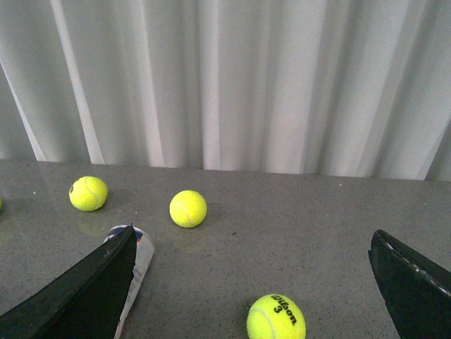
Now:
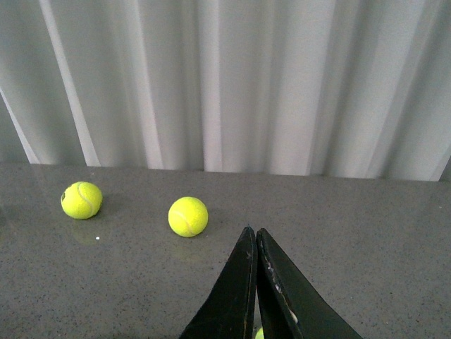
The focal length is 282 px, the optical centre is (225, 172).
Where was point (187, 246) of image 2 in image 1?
[186, 235]
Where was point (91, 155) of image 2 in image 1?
[96, 153]
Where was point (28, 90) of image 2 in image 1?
[38, 90]
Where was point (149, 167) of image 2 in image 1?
[151, 165]
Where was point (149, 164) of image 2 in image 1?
[151, 162]
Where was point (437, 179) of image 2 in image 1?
[422, 178]
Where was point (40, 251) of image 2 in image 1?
[50, 240]
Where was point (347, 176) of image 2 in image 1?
[338, 174]
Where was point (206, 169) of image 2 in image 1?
[205, 167]
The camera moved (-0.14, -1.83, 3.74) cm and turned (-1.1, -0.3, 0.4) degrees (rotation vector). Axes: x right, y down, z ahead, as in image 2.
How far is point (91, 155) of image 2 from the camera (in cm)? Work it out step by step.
In image 1: (96, 153)
Lens distortion: small
With the camera's turn undone = (96, 153) rotated by (1.1, 0.3, -0.4) degrees = (97, 149)
Shift in x = 97 − 91 = 6 px, too small to triangulate
Estimated depth ≈ 68.9 cm
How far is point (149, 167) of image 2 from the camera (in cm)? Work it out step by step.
In image 1: (151, 165)
Lens distortion: small
With the camera's turn undone = (151, 165) rotated by (1.1, 0.3, -0.4) degrees = (152, 160)
Shift in y = 160 − 167 = -7 px, too small to triangulate
Estimated depth ≈ 70.9 cm
